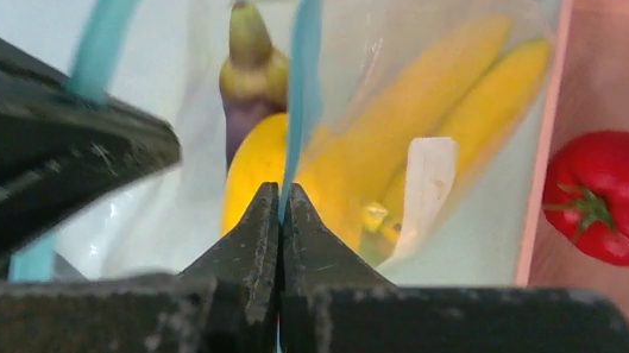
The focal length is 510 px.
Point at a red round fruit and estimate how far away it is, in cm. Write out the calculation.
Pixel: (621, 183)
Opposite edges: (619, 131), (619, 265)
Size in pixels = 265 - 131 = 134 px
Physical size ≈ 7.9 cm
Depth = focal length * physical size / size in pixels = 510 * 7.9 / 134 = 30.1 cm
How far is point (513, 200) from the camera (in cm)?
36.9
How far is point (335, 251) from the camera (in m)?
0.093
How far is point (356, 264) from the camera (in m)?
0.087
